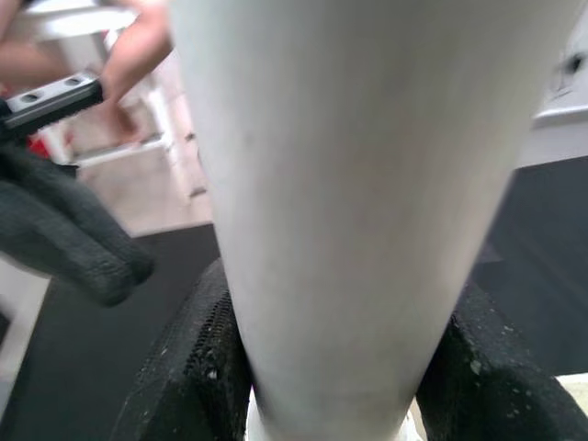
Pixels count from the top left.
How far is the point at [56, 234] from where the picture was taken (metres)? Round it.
0.14 metres.
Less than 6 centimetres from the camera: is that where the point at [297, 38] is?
Yes.
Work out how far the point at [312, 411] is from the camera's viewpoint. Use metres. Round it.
0.07 metres.
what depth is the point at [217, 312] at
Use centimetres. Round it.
7 centimetres.
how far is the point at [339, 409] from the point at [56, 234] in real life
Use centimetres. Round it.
12 centimetres.
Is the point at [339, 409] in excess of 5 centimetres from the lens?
Yes.
